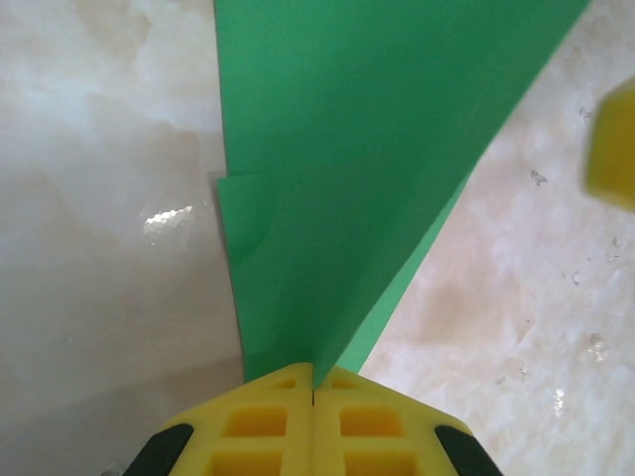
Q: how far away is the surface at [142, 359] from the camera in this shot
Use centimeters.
A: 8.4 cm
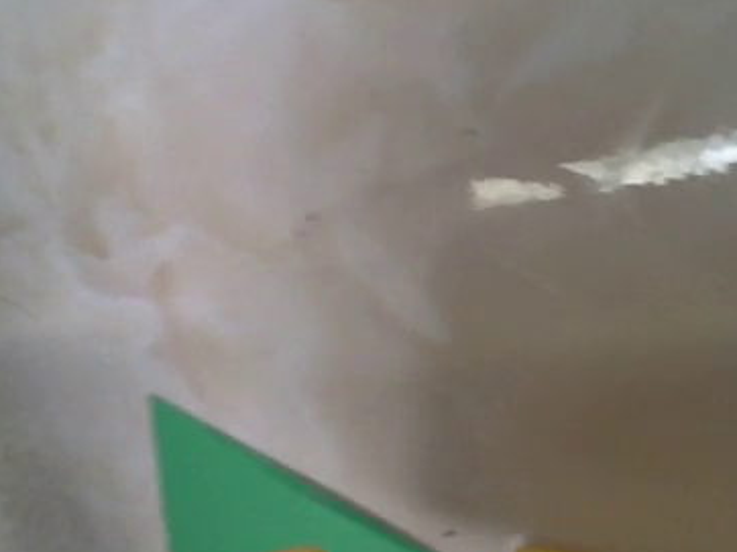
Q: how far away is the surface at [259, 451] from the camera in this shot
Use centimeters.
A: 12.1 cm
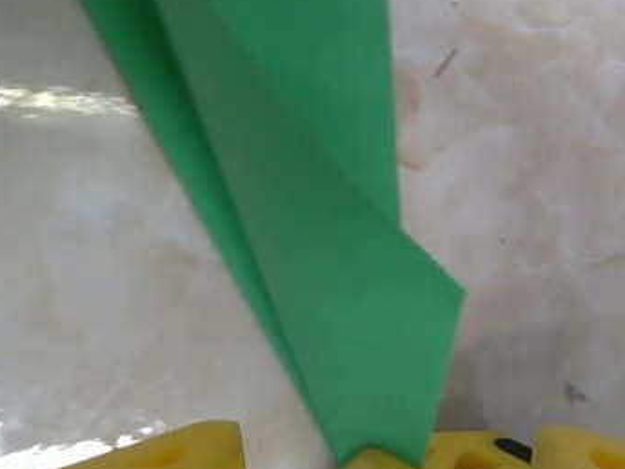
Q: how far away is the surface at [204, 282] from the camera in this shot
Use centimeters.
A: 16.7 cm
